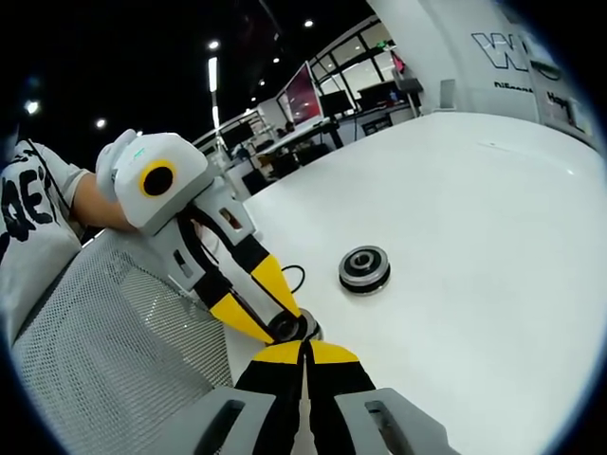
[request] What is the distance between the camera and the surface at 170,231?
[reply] It's roughly 12.9 cm from the lens.
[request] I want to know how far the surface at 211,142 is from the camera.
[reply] That's 430.7 cm.
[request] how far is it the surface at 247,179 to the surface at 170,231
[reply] They're about 368.6 cm apart.
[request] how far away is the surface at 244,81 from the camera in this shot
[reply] Maybe 309.2 cm.
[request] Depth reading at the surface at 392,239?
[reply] The surface at 392,239 sits about 18.8 cm away.
